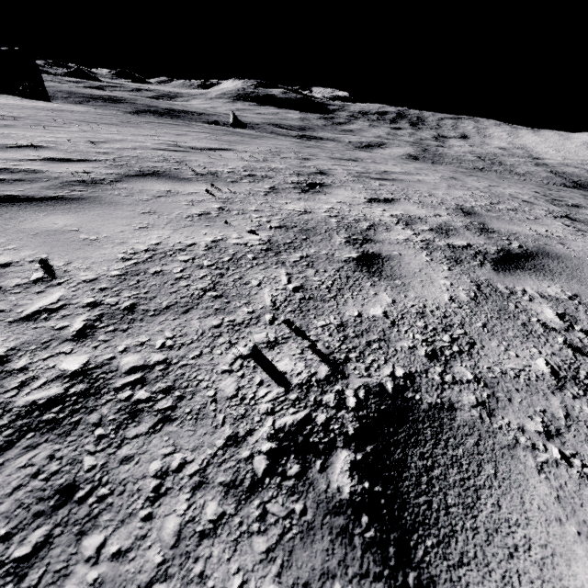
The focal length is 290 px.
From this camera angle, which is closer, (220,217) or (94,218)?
(94,218)

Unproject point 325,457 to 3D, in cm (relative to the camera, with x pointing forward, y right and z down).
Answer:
(83, 9, 46)

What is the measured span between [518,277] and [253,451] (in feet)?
7.12

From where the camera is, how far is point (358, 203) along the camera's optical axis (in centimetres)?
363

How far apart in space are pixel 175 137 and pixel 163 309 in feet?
28.4

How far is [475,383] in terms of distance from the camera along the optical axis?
114 cm

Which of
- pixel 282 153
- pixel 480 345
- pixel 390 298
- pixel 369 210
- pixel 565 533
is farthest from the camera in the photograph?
pixel 282 153

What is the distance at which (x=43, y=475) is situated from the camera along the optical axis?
714 mm

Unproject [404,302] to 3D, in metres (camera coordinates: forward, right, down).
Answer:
(1.59, 0.60, 0.05)

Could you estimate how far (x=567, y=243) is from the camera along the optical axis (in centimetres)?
310

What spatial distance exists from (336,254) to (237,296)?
33.9 inches

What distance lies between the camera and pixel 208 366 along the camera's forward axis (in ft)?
3.49

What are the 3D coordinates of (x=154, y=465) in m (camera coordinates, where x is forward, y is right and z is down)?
(0.76, -0.36, 0.44)

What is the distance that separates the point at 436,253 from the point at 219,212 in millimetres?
1854

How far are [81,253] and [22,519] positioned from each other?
54.5 inches

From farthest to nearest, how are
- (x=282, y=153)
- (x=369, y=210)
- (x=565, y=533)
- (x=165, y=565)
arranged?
(x=282, y=153) → (x=369, y=210) → (x=565, y=533) → (x=165, y=565)

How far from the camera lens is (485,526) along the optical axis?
728mm

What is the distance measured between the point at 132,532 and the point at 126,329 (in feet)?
2.39

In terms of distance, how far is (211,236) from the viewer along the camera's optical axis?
2072 millimetres

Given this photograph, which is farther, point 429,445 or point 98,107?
point 98,107

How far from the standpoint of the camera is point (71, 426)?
0.82 meters

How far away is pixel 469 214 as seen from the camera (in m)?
3.82

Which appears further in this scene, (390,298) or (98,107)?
(98,107)
